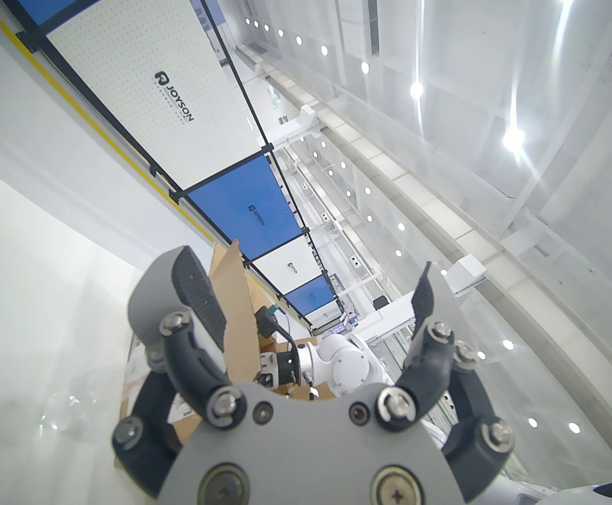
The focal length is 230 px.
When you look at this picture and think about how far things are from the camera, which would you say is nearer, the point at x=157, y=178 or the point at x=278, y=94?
the point at x=157, y=178
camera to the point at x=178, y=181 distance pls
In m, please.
2.26 m
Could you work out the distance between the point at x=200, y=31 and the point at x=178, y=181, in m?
1.25 m
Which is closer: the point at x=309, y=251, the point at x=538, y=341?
the point at x=309, y=251
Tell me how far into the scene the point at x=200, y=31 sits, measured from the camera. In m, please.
1.55 m
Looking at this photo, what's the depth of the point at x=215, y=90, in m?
1.85 m
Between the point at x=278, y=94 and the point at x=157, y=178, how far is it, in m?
11.57 m
